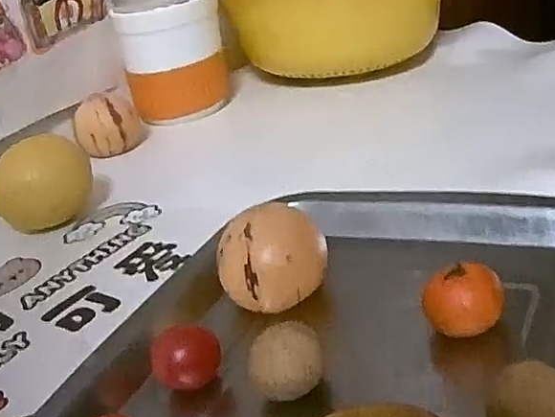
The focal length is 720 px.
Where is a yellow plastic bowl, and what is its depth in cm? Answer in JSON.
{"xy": [334, 11], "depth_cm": 48.8}
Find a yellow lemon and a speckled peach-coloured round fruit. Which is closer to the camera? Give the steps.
Yellow lemon: at (39, 181), depth ≈ 35.9 cm
Speckled peach-coloured round fruit: at (272, 256), depth ≈ 27.4 cm
Compare the depths: 27.4 < 35.9
Answer: speckled peach-coloured round fruit
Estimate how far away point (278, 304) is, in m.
0.281
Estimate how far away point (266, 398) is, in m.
0.248
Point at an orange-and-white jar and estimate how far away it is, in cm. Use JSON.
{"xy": [172, 59], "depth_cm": 48.4}
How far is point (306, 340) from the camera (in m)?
0.239
